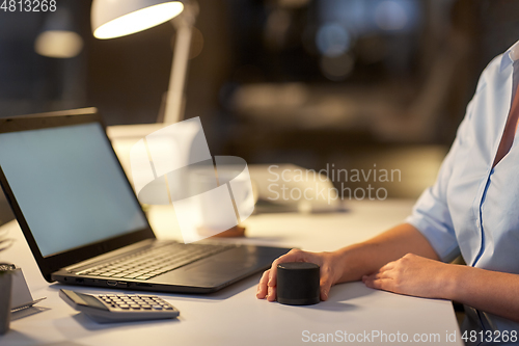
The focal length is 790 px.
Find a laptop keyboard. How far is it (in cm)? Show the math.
Pixel: (153, 260)
Opposite edges: (78, 274), (234, 245)
Span in pixels = √((234 - 78)² + (274 - 245)²) = 159 px
Actual span ≈ 25.5 cm
Depth = focal length × actual span / span in pixels = 790 × 25.5 / 159 = 126.7 cm
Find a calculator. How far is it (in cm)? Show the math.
Pixel: (119, 307)
Opposite edges: (59, 295), (179, 312)
Span in pixels = √((179 - 59)² + (312 - 295)²) = 121 px
Actual span ≈ 16.0 cm
Depth = focal length × actual span / span in pixels = 790 × 16.0 / 121 = 104.5 cm
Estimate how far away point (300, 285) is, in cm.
111.9
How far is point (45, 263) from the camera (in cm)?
121.5
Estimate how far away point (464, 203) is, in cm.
134.1
